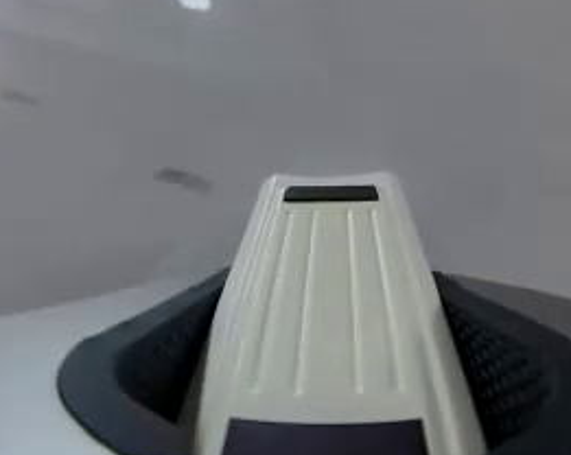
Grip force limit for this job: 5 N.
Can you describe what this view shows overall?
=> A pale, ridged, tapering piece with dark patches at both ends rises from the bottom of the view, with dark textured parts on either side of it. Behind it is a plain, slightly blurry grey surface with a couple of darker smudges and a small bright spot near the top. A lighter area shows at the lower left.
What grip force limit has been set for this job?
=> The grip force limit is 5 N.
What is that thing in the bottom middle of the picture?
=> It's a pale, tapering piece with raised ridges, probably part of the gripper.
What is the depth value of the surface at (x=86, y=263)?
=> 15.8 centimetres.
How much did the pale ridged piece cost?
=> The photo can't tell me that.
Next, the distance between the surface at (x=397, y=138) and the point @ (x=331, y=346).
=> 10.5 centimetres.
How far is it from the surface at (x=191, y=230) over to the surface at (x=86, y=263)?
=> 5.6 centimetres.
